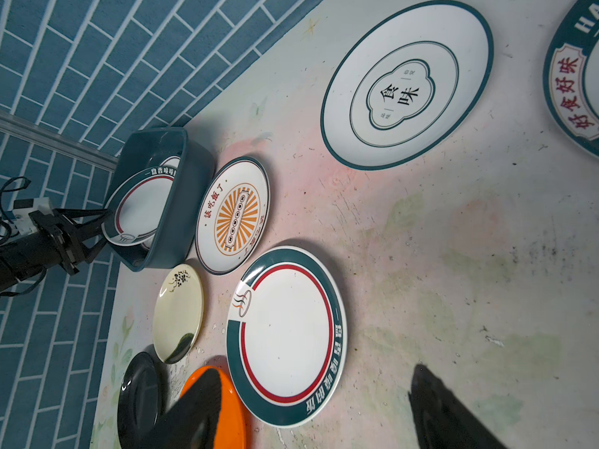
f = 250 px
The depth of the spot at [495, 51] is 24 centimeters.
The range from the camera to the countertop at [452, 252] is 22 centimeters.
Measured from the camera, the red-ringed plate at [288, 334] is 30 centimeters away.
Relative to the camera, the spot at [371, 23] sits at a depth of 35 centimeters.
Comparing the spot at [311, 90] with the spot at [340, 221], the object at greater depth is the spot at [311, 90].
The distance from the camera to the spot at [371, 260] is 26 centimeters.
The z-distance from the camera to the spot at [434, 130] is 25 centimeters.
The distance from the camera to the spot at [497, 108] is 22 centimeters.
